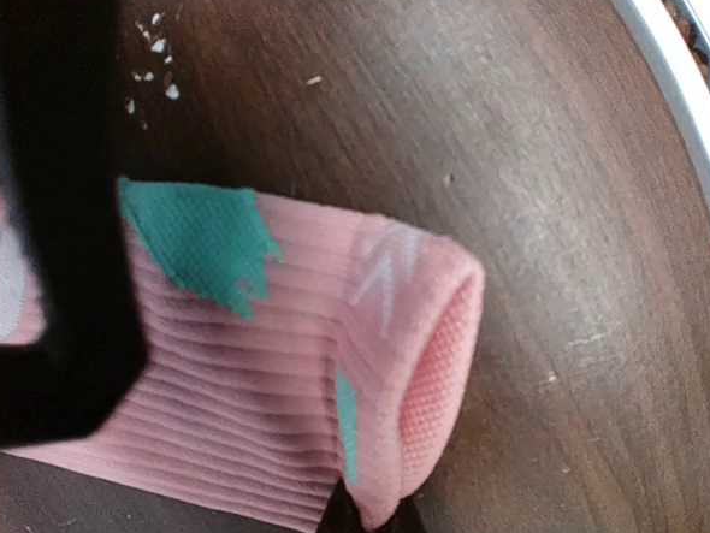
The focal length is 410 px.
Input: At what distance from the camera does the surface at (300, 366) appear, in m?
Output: 0.083 meters.
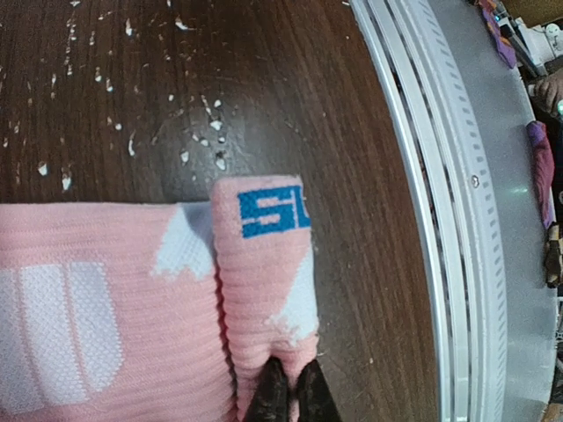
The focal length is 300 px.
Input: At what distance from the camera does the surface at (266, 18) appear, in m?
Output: 0.118 meters.
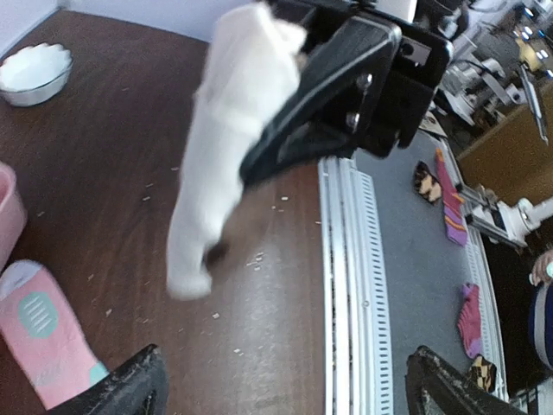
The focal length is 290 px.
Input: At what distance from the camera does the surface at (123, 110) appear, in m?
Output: 0.413 meters.
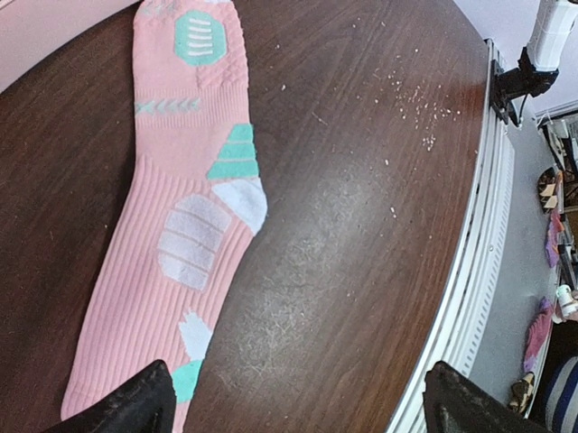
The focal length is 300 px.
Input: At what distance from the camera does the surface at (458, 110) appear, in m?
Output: 0.411 meters.
